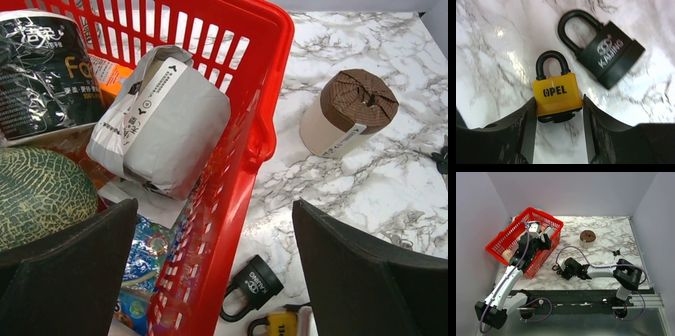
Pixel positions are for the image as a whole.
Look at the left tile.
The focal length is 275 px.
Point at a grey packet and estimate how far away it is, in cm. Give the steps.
Pixel: (168, 119)
Opposite edges: (130, 180), (192, 68)
Apparent size = √((192 − 130)² + (180 − 68)²) = 128 px
Physical size ≈ 12.1 cm
Distance from the camera = focal length × physical size / apparent size = 275 × 12.1 / 128 = 26.0 cm
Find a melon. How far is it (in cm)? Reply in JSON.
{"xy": [35, 195], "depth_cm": 21.7}
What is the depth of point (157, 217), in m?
0.30
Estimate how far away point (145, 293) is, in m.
0.29
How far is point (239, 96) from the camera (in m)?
0.31
